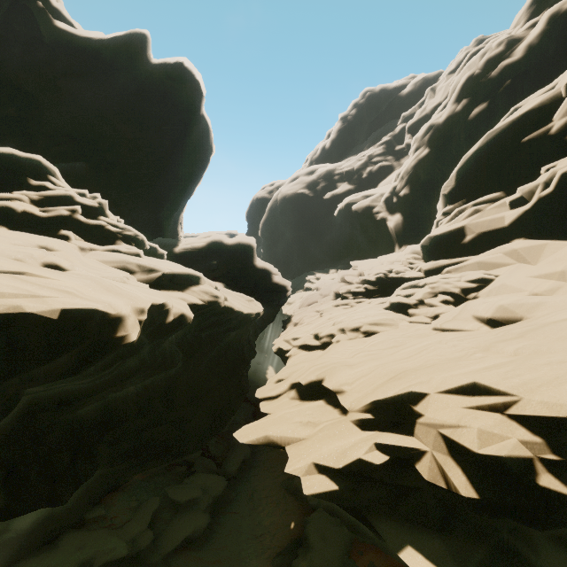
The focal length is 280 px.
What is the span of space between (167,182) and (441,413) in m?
37.5

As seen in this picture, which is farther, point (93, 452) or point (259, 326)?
point (259, 326)

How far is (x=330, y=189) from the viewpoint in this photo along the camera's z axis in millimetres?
62344

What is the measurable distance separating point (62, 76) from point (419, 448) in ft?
135

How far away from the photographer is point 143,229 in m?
38.0

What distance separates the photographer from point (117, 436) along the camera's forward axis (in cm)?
1154

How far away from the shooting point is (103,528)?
530 inches

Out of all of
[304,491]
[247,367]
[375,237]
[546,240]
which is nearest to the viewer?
[304,491]

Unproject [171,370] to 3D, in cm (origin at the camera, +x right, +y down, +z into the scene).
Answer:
(-487, 379, 1231)

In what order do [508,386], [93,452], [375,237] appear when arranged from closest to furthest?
[508,386] → [93,452] → [375,237]

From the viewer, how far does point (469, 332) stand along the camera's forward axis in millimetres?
8898

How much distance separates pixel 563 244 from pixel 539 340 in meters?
7.58

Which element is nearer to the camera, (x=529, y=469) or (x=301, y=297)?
(x=529, y=469)

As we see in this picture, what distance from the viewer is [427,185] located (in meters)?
36.4

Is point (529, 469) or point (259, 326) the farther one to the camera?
point (259, 326)

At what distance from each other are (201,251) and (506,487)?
2468 centimetres

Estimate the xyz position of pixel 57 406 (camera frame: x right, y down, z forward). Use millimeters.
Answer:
(-6175, 3348, 7734)

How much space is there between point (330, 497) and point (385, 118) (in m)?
90.1

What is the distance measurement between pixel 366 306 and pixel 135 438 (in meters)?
13.6

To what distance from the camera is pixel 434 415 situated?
4.11m

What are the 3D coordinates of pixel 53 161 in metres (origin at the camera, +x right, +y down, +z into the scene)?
(-21.86, -11.58, 26.95)

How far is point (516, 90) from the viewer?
90.1 feet

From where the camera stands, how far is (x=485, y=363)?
5230 millimetres
